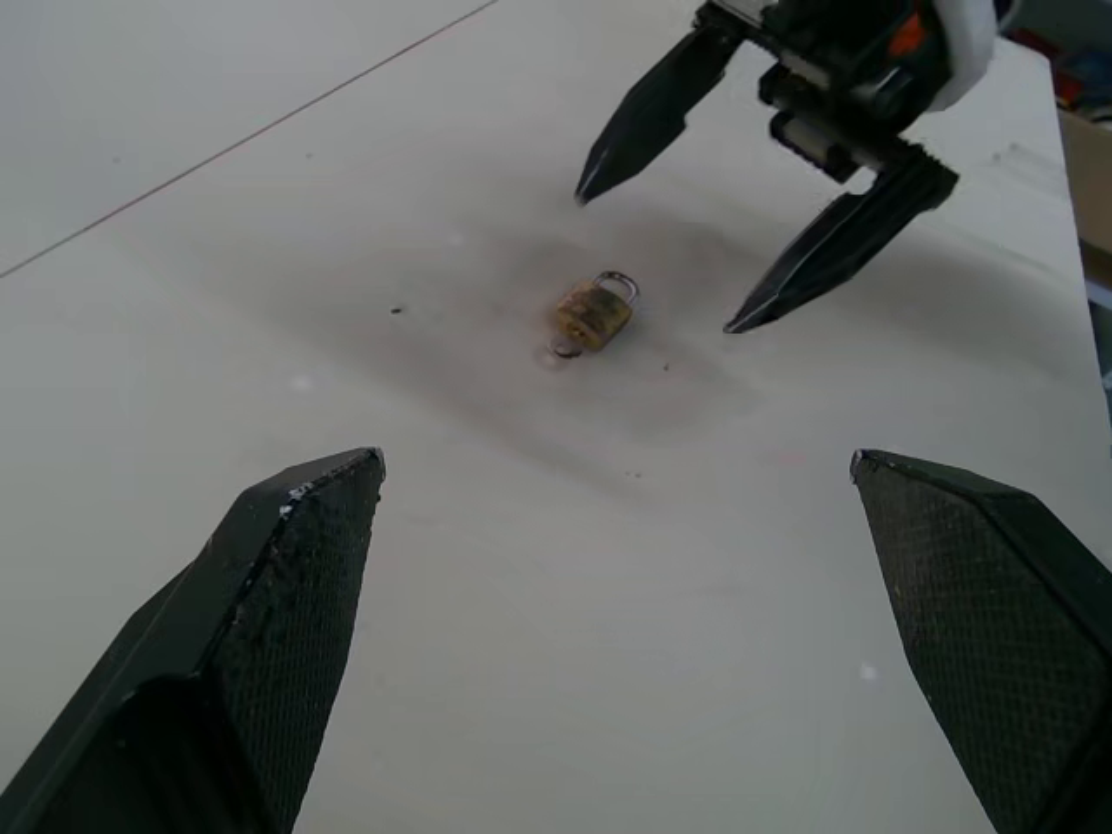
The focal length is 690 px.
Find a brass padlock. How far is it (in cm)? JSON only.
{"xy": [593, 313], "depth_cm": 24.5}
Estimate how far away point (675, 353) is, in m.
0.254
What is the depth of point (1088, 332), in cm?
33.7
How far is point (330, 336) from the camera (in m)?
0.225
